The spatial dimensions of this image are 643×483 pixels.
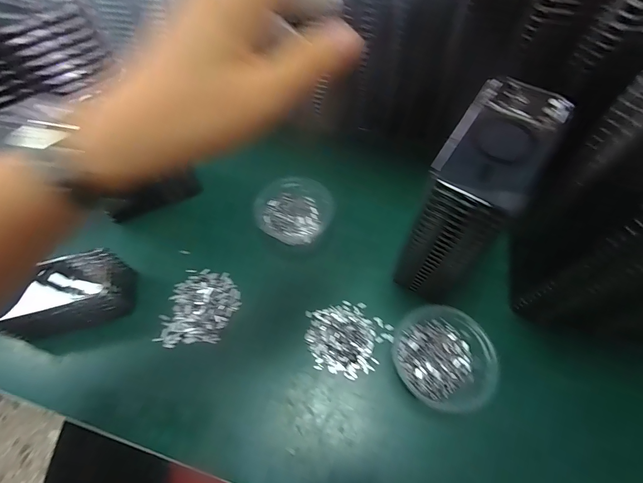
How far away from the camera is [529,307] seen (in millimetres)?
421

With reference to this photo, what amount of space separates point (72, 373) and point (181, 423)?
0.16 metres

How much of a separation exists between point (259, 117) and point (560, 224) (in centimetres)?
36.0

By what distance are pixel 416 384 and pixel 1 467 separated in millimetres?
1371

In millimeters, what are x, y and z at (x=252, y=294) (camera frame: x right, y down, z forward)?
(-97, 75, 463)

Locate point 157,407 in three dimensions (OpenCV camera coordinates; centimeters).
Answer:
(-19.8, 20.0, 39.9)

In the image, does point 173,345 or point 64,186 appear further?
point 173,345

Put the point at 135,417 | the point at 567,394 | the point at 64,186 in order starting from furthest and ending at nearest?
the point at 567,394 → the point at 135,417 → the point at 64,186

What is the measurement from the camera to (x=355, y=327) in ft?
1.42

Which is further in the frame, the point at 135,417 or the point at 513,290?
the point at 513,290

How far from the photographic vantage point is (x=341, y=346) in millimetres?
418

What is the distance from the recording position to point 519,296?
0.44m

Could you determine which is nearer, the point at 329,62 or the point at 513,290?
the point at 329,62

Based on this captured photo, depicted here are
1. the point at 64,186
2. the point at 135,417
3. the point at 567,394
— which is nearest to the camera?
the point at 64,186

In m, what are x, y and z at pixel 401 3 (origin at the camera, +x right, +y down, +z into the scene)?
(0.116, -0.344, 0.477)

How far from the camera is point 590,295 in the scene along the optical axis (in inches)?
13.98

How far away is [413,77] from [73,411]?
65.3 centimetres

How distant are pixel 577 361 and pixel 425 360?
22.2 centimetres

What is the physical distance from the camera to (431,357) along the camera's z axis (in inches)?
15.56

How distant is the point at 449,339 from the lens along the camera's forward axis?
405 mm

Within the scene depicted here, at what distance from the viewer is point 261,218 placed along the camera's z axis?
49.5 centimetres

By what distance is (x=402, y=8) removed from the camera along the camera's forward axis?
48.1 cm

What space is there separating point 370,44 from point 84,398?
62.7cm
